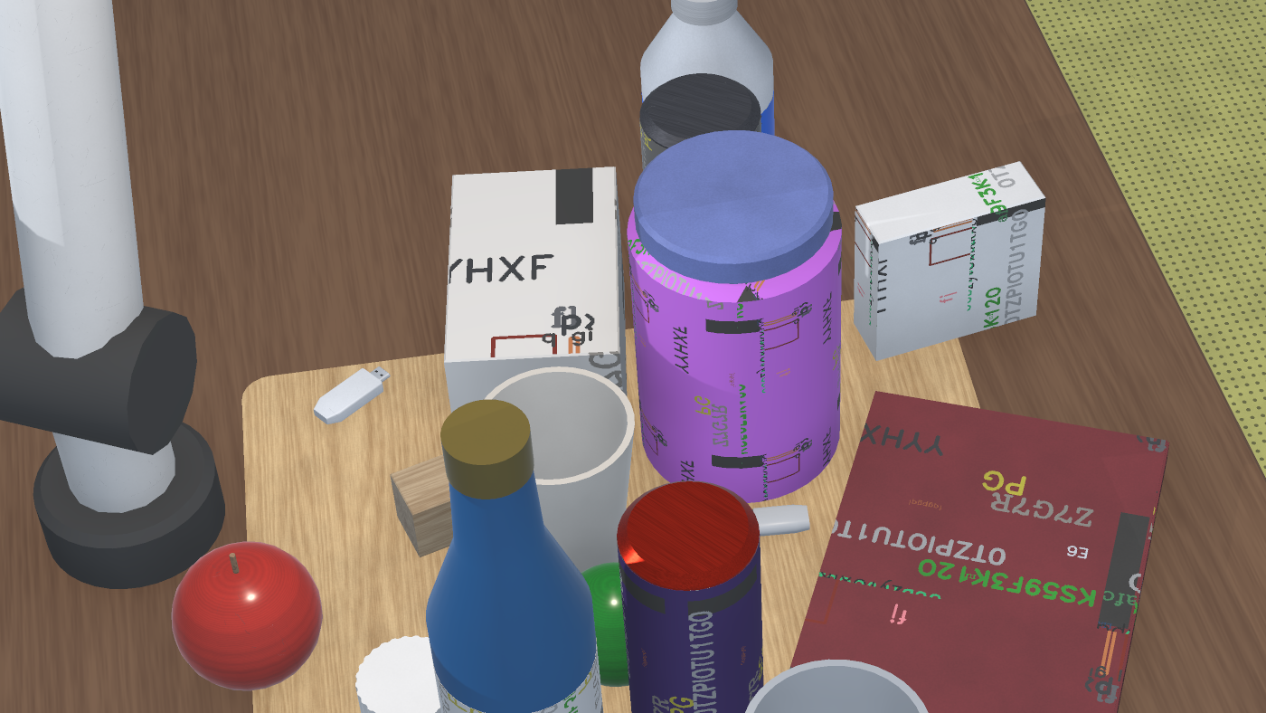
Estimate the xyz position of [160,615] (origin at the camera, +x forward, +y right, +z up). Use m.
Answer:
(1.109, -0.204, -0.112)

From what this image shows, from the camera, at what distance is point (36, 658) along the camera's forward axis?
1096mm

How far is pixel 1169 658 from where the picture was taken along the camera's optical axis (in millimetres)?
1065

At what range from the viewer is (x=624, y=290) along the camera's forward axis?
4.057ft

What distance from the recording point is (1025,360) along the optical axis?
1190mm

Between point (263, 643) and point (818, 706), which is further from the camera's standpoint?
point (263, 643)

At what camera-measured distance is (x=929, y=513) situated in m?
1.109

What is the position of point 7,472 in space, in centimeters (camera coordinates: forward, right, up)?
(117.3, -28.5, -5.3)

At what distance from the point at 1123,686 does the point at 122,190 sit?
45.2cm

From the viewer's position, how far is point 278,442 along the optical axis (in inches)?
46.32

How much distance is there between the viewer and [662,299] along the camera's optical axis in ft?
3.469

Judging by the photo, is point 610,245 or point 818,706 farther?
point 610,245

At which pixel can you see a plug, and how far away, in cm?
[350, 395], 118.6 cm

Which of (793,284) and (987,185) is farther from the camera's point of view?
(987,185)

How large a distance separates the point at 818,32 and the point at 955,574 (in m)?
0.390

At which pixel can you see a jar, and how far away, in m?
(737, 313), 1.046 m

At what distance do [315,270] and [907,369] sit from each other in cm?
29.5

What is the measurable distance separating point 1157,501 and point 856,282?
0.575 feet

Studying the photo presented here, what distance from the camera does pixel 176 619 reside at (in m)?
1.053
